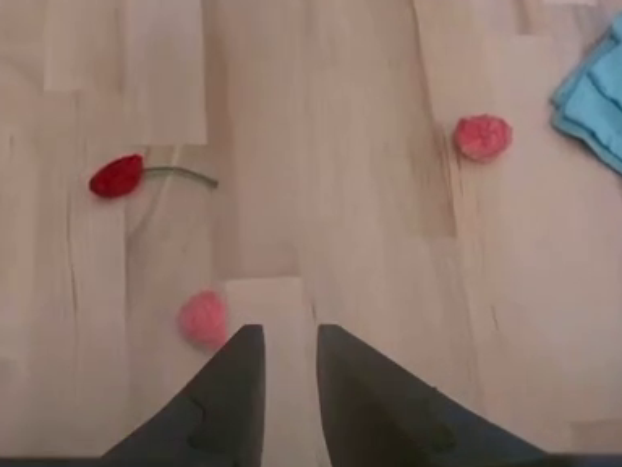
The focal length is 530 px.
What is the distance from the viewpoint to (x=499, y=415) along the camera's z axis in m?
0.287

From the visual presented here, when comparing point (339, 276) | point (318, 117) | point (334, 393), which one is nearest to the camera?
point (334, 393)

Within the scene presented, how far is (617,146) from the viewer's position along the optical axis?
35.0cm

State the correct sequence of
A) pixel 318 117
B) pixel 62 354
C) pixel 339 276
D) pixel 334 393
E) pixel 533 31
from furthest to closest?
pixel 533 31
pixel 318 117
pixel 339 276
pixel 62 354
pixel 334 393

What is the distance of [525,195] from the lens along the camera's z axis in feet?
1.088

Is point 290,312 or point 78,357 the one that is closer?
point 78,357

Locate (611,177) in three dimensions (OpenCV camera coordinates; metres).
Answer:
(0.184, -0.034, 0.349)

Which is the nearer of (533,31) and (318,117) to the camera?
(318,117)

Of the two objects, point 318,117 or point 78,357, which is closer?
point 78,357

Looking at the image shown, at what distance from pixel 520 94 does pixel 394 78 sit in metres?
0.083

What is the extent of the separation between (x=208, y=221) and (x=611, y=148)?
0.832 ft

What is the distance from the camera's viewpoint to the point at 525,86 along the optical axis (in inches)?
14.05

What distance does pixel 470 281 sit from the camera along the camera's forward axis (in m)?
0.307

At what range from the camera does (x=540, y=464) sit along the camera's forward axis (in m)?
0.042

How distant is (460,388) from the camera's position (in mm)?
286

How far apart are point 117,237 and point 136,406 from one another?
0.088m

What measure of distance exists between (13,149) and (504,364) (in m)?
0.292

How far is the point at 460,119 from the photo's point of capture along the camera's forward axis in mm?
324

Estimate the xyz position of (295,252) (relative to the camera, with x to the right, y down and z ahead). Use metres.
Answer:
(-0.009, 0.010, 0.289)

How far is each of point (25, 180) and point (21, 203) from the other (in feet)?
0.043

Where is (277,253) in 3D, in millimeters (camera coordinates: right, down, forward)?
(-19, 11, 286)

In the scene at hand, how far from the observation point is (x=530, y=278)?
1.035ft

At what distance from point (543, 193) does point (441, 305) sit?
3.93 inches
